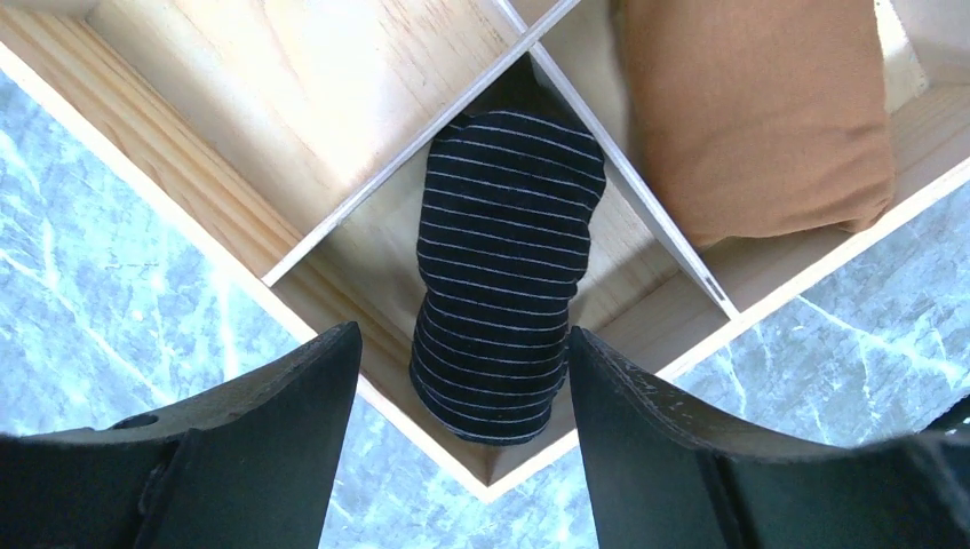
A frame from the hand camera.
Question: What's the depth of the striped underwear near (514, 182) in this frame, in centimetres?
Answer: From the viewpoint of this photo, the striped underwear near (514, 182) is 14.1 centimetres away.

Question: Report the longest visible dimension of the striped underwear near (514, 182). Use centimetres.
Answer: The length of the striped underwear near (514, 182) is about 9.9 centimetres.

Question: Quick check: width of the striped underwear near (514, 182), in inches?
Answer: The striped underwear near (514, 182) has a width of 1.9 inches.

